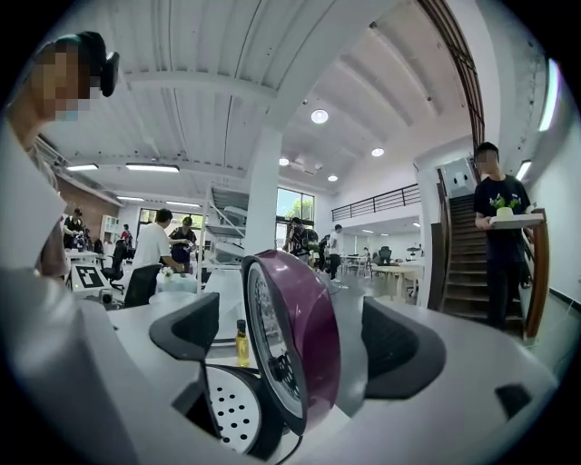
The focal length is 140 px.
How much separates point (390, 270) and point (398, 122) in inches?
259.08

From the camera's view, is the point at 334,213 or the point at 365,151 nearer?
the point at 365,151

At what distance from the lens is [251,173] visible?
2.520m

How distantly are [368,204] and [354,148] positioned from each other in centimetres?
293.4

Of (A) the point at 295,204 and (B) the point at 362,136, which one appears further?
(A) the point at 295,204

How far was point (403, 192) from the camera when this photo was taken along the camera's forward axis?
4.843m

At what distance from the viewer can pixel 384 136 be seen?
4939 millimetres

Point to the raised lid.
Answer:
(299, 336)

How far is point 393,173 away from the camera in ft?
17.178

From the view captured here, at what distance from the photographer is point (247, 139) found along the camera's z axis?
191.9 centimetres

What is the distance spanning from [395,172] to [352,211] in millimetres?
2929

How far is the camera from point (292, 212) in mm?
7923

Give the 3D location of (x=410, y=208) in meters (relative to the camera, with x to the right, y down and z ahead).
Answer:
(4.938, -0.908, 4.514)

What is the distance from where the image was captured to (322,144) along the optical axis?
5731 mm

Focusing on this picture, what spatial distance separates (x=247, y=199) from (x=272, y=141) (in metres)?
0.785

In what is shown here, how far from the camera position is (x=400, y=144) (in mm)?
4746

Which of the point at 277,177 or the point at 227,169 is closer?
the point at 277,177

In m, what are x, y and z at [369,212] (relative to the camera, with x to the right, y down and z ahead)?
(3.982, -0.890, 6.337)
